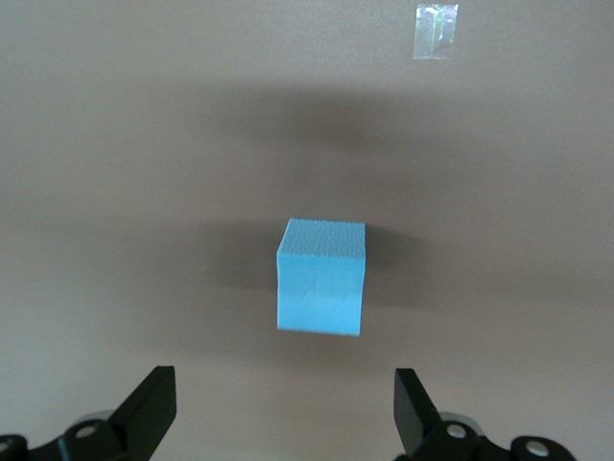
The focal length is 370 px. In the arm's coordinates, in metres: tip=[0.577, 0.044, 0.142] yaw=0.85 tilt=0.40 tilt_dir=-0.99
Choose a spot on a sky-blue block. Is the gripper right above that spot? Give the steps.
Sky-blue block: pixel (320, 254)
Where the gripper would land: (310, 260)
Offset right in the image ~ 0.007 m
Offset up in the image ~ 0.004 m
Image right, in the arm's axes = (cos(yaw), sin(yaw)) = (cos(0.85), sin(0.85)) = (0.660, 0.751)
Image up, in the arm's axes = (-sin(yaw), cos(yaw)) = (-0.751, 0.660)
Move = offset right * image right + offset up * image up = 0.007 * (0.660, 0.751) + 0.004 * (-0.751, 0.660) = (0.002, 0.008) m
Goal = tip + move = (0.577, 0.044) + (0.002, 0.008) = (0.579, 0.052) m
Distance to move = sqrt(0.002**2 + 0.008**2) = 0.008 m
Lined up (within 0.02 m)? 0.008 < 0.02, so yes
